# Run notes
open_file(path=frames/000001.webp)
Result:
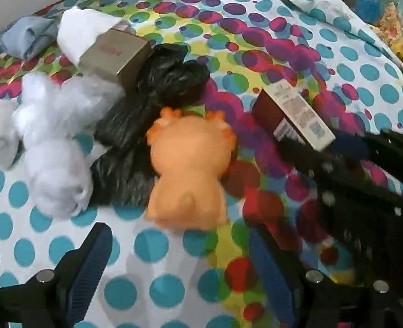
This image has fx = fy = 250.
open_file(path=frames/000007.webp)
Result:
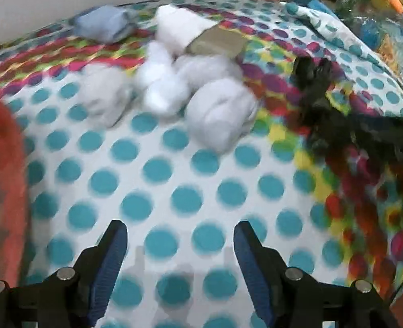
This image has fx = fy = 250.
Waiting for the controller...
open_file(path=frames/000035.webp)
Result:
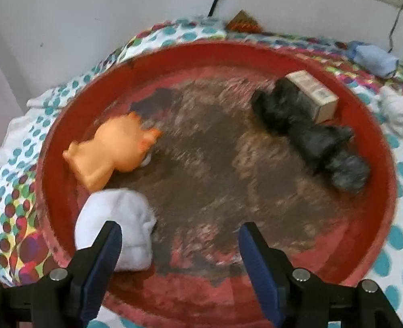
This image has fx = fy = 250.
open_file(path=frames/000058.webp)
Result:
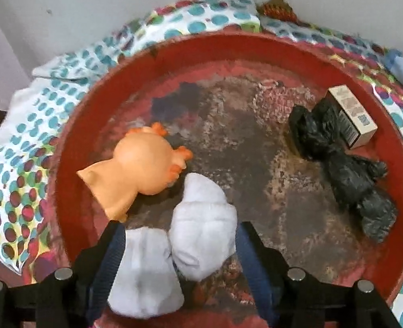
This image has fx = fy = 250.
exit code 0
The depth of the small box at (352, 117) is 21cm.
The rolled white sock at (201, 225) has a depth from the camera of 15cm.
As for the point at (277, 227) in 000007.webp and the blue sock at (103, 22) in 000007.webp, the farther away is the blue sock at (103, 22) in 000007.webp.
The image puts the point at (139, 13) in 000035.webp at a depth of 42cm.
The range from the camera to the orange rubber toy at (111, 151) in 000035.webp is 19cm.
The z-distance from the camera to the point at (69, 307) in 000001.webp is 6cm.
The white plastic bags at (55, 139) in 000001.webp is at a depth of 14cm.
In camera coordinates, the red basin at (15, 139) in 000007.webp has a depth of 15cm.
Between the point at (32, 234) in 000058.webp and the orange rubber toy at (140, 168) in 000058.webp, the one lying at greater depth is the point at (32, 234) in 000058.webp.
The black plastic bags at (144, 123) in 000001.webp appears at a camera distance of 17cm.
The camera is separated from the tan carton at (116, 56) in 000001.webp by 17cm.
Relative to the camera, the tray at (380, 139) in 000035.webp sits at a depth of 18cm.
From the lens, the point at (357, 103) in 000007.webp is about 26cm away.
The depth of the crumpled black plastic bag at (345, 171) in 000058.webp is 18cm.
